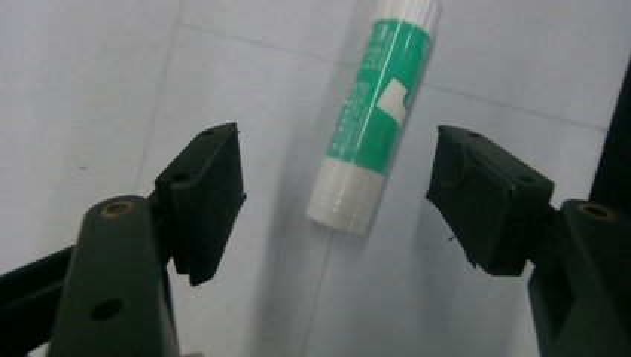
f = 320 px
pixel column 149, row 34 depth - 0.145 m
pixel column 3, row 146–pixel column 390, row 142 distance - 0.174 m
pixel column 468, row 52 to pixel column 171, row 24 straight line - 0.133 m
